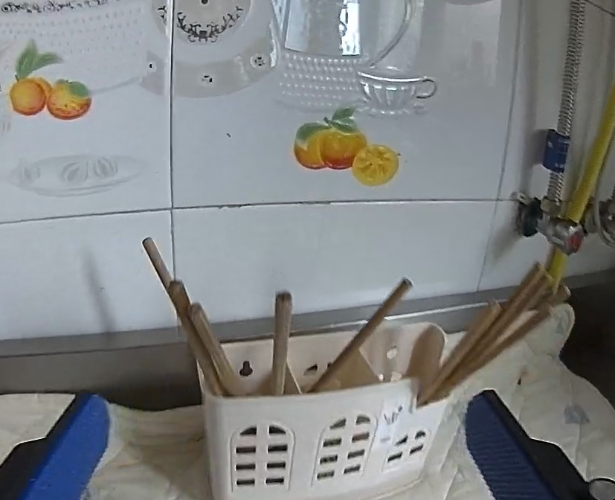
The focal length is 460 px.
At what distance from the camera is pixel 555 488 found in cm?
6.9

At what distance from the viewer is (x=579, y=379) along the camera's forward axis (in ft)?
1.702

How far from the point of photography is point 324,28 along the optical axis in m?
0.336

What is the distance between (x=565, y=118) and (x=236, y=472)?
445mm

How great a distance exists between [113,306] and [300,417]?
0.624ft

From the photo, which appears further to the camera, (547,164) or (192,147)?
(547,164)

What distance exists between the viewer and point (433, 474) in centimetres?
38.3

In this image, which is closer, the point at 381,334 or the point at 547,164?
the point at 381,334

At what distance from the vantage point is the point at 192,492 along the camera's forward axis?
344 millimetres

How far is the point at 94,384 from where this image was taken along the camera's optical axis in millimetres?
356

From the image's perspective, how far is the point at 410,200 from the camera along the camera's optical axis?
42.3 cm

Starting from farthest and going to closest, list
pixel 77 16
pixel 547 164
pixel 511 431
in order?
pixel 547 164, pixel 77 16, pixel 511 431

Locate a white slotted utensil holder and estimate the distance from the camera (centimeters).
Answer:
(326, 443), 30.4 centimeters

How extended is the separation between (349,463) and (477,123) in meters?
0.329

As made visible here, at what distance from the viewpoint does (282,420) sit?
28.3cm

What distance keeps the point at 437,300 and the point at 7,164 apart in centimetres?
42.8

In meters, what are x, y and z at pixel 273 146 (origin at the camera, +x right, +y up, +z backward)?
(-0.027, 0.083, -0.360)

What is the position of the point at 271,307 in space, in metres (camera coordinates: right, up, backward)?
(-0.033, -0.053, -0.418)

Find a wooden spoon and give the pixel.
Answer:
[485, 339]
